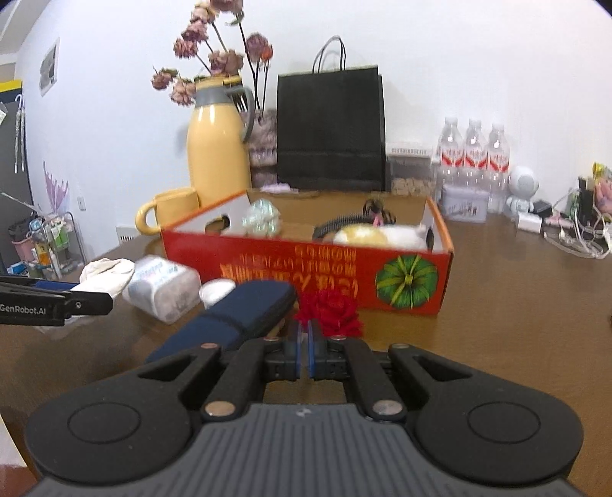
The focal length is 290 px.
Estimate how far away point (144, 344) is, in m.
0.231
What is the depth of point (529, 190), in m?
0.503
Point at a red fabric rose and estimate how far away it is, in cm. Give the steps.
Pixel: (334, 309)
Edges: (297, 313), (357, 313)
Size in pixels = 357 - 297 = 60 px
Actual size ≈ 5.0 cm
Distance from the camera = focal length * actual size / size in pixels = 290 * 5.0 / 60 = 24.2 cm
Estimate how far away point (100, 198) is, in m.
1.170
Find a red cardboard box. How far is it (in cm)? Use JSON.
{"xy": [387, 280], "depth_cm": 25.2}
